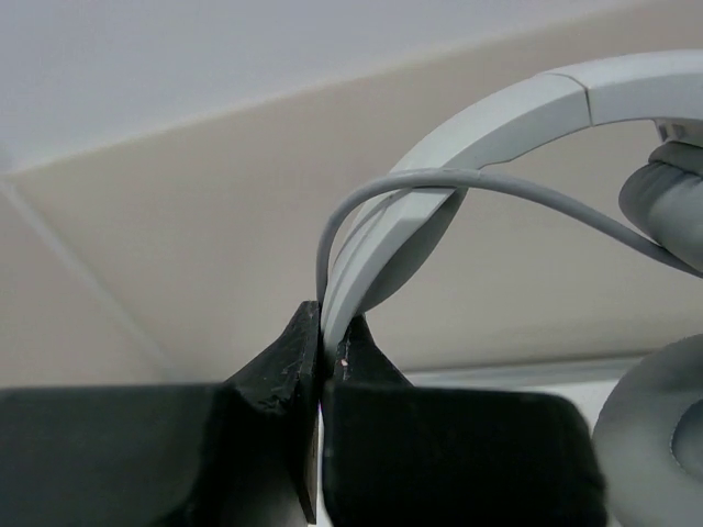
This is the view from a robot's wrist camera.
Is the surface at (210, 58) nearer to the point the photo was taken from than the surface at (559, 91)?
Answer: Nope
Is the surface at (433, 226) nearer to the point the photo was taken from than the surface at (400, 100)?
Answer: Yep
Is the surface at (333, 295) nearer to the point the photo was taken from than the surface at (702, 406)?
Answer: Yep
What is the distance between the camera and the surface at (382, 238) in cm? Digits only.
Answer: 9.9
